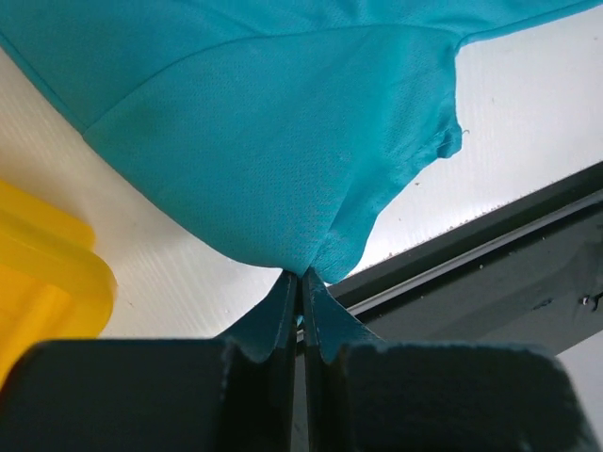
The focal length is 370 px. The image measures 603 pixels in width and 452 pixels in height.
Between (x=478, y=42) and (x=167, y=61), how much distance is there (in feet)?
0.511

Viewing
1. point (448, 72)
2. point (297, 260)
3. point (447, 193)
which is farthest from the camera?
point (447, 193)

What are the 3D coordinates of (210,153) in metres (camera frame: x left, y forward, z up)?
(0.040, 0.163, 0.035)

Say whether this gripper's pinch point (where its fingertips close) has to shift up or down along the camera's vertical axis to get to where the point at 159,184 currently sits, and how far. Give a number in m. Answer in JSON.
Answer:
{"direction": "up", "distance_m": 0.039}

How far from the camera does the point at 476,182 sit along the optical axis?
0.229m

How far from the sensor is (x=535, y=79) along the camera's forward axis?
211 millimetres

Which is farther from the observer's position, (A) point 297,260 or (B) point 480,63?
(B) point 480,63

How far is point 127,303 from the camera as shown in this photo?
0.193 meters

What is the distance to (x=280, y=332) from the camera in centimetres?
8.2

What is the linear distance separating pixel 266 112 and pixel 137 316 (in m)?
0.126

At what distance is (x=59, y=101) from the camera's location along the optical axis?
0.150 m

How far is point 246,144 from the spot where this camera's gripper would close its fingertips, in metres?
0.062

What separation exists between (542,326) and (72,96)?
0.351 metres

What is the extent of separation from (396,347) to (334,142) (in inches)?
5.69

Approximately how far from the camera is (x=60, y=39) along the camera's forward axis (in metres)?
0.141

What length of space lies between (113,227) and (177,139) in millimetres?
54

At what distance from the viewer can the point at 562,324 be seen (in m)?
0.307

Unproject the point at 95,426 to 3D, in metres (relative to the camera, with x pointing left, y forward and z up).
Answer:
(0.017, 0.030, -0.016)

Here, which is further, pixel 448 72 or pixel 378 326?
pixel 378 326

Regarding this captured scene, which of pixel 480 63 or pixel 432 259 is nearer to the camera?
pixel 480 63

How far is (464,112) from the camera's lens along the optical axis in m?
0.206

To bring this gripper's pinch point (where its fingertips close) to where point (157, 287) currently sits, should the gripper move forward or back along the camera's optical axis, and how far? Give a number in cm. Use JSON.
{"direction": "forward", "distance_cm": 4.5}

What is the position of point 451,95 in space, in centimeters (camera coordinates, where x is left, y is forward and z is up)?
(-7.9, 19.3, 7.2)

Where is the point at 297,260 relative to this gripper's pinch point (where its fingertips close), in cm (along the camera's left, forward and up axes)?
(0.0, 0.1, 0.6)

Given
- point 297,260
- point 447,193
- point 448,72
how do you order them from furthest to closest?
point 447,193, point 448,72, point 297,260

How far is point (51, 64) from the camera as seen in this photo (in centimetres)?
14.3

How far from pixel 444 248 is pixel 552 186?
8.8 centimetres
